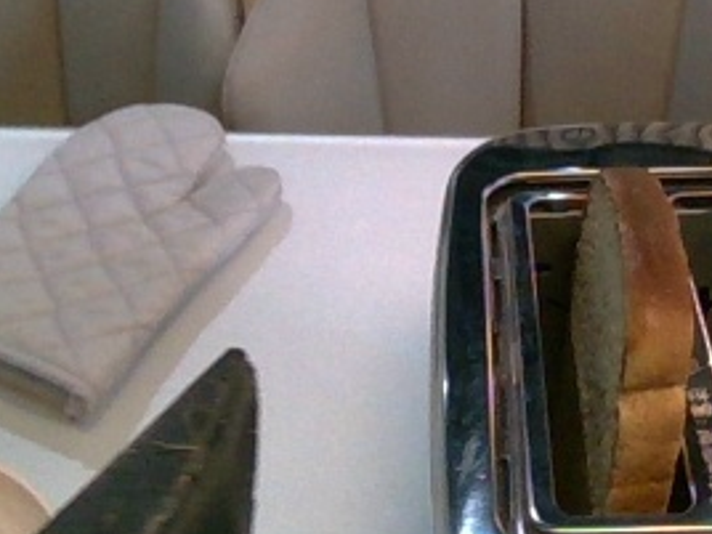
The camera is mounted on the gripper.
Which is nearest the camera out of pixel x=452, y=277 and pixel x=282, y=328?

pixel x=452, y=277

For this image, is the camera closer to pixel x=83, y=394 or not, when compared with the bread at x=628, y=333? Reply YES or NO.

NO

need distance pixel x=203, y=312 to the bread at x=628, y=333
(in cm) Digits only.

38.7

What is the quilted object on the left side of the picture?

A light-coloured oven mitt.

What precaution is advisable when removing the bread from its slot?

Grip it gently to avoid crushing it.

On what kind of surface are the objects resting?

The objects are resting on a plain white surface.

